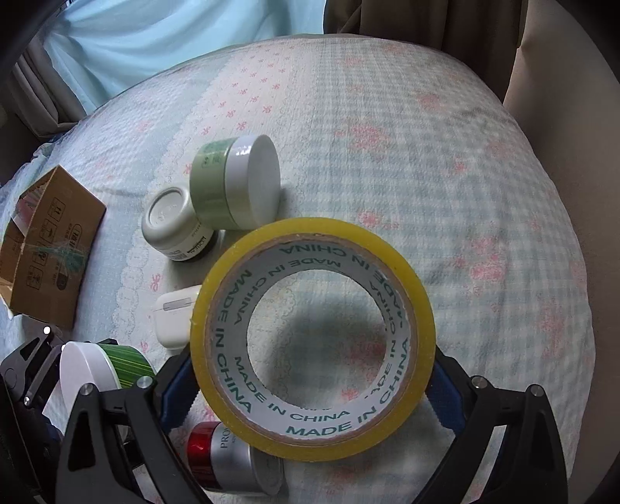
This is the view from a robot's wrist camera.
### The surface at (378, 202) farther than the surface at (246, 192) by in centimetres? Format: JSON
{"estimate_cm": 4.0}

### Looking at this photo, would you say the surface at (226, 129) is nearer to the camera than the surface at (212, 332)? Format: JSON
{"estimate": false}

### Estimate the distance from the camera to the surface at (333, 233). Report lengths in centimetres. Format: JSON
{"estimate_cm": 8.6}

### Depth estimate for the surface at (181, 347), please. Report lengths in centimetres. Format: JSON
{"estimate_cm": 14.0}

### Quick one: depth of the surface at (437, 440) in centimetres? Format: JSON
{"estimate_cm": 10.2}

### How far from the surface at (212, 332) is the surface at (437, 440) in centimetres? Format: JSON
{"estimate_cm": 14.5}

